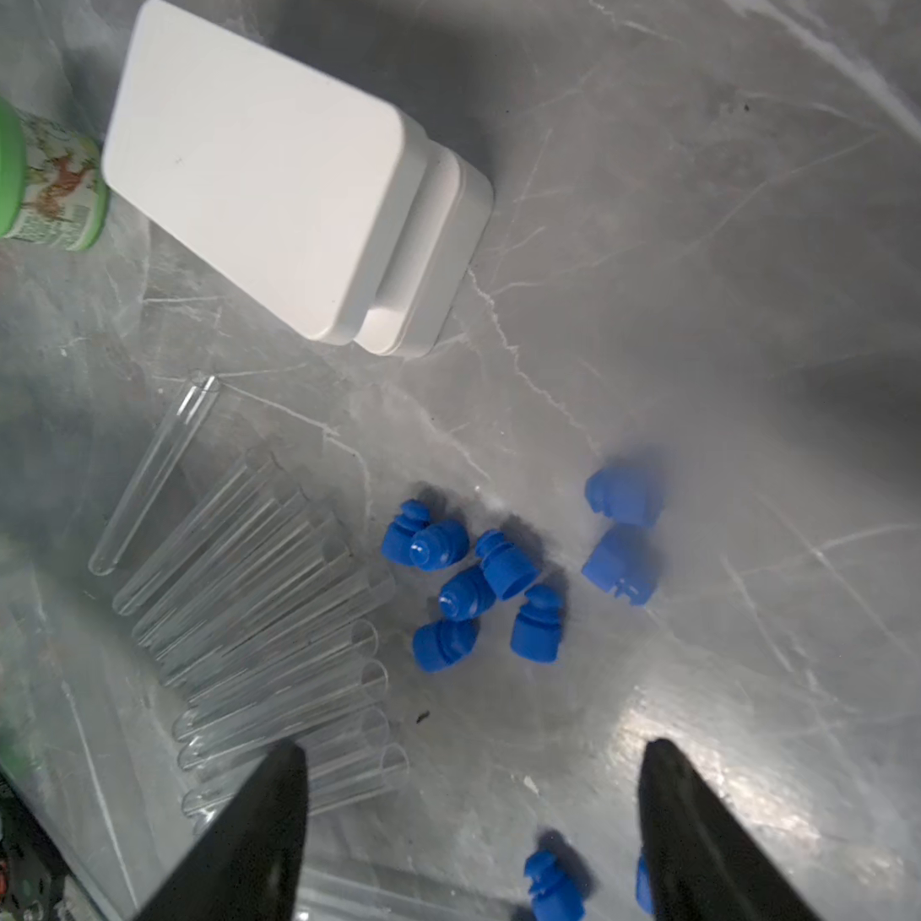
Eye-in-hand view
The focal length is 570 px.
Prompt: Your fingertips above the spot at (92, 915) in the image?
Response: Yes.

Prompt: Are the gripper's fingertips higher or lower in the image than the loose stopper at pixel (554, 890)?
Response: Higher.

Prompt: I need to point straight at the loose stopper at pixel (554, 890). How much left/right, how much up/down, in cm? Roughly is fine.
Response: Right 3 cm; down 12 cm.

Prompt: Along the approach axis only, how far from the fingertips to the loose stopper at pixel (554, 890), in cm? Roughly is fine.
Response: 4 cm.

